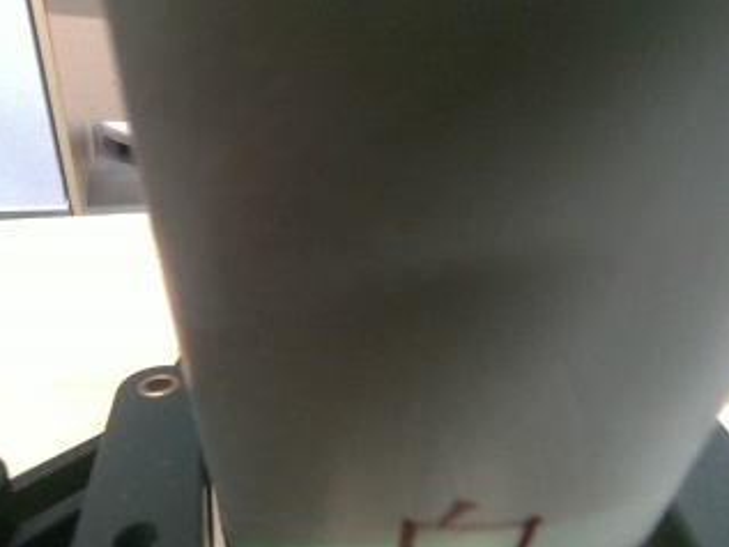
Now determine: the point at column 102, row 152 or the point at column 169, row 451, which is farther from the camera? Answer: The point at column 102, row 152.
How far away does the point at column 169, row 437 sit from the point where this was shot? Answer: About 6.5 cm.
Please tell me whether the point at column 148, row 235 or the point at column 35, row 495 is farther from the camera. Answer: The point at column 148, row 235.
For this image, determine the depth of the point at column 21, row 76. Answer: About 108.5 cm.
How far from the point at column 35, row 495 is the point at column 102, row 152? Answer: About 185.8 cm.
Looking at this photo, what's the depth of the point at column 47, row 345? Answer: About 26.0 cm.
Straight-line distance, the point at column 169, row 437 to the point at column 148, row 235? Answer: About 33.6 cm.
